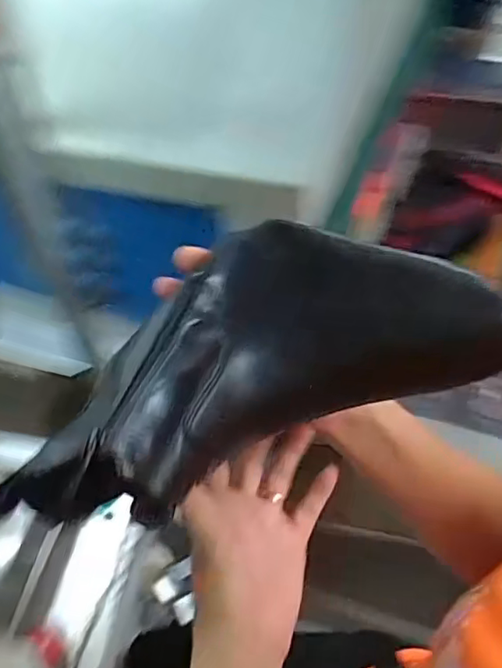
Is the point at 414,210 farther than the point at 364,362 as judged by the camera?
Yes

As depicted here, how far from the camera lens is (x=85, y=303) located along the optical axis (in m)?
0.93

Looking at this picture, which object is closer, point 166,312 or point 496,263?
point 166,312

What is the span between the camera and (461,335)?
0.32 metres

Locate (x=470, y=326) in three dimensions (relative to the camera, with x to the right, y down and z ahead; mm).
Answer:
(116, -4, 314)

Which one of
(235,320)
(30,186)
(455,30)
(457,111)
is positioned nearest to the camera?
(235,320)

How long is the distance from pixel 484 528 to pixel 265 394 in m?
0.26

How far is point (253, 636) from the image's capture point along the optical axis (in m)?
0.30

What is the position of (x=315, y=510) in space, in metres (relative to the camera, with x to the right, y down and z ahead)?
(0.042, 0.116, 0.385)

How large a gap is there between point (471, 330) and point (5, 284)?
34.62 inches

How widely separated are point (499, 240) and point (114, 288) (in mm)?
654

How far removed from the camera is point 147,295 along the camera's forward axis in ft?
3.04

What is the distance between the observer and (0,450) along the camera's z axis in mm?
684

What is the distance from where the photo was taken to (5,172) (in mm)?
802

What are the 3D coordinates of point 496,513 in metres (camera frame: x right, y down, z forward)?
(0.188, 0.138, 0.454)

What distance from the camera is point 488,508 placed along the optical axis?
0.46 metres

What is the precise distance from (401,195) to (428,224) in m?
0.09

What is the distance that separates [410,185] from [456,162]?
94 millimetres

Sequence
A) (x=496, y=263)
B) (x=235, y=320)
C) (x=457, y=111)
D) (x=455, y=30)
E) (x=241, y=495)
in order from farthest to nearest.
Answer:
(x=455, y=30)
(x=457, y=111)
(x=496, y=263)
(x=241, y=495)
(x=235, y=320)

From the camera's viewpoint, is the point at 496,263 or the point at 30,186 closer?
the point at 30,186

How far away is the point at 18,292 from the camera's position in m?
1.02

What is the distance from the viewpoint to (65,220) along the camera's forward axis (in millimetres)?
813

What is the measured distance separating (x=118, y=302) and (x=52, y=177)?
0.795 feet
